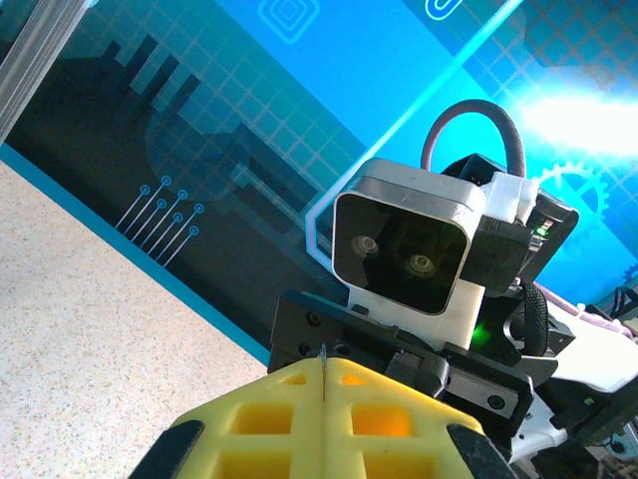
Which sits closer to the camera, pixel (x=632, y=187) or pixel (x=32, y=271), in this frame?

pixel (x=32, y=271)

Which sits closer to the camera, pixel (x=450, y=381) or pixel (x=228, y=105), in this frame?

pixel (x=450, y=381)

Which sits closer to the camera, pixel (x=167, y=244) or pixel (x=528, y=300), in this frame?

pixel (x=528, y=300)

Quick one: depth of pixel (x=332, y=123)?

25 inches

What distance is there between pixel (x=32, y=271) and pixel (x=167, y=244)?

9 inches

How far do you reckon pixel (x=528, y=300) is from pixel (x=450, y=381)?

4 inches

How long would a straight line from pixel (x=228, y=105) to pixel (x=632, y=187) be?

27 inches

